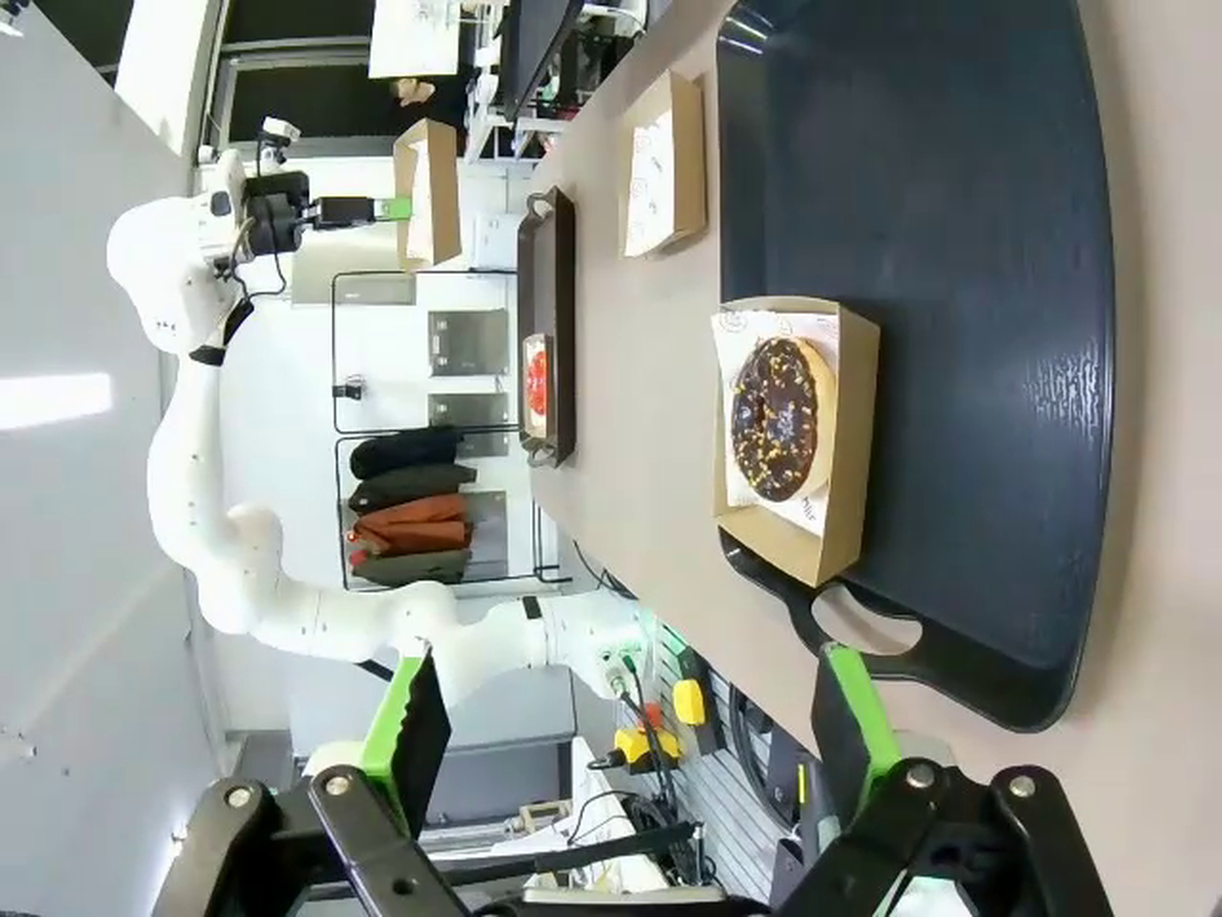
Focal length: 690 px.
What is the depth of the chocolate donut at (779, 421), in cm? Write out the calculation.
Physical size: about 8.9 cm
Edges: (782, 339), (782, 499)
Size in pixels = 499 - 339 = 160 px
Distance from the camera = focal length * physical size / size in pixels = 690 * 8.9 / 160 = 38.4 cm
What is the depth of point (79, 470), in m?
2.23
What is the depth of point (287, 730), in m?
3.94
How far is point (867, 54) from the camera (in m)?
0.31
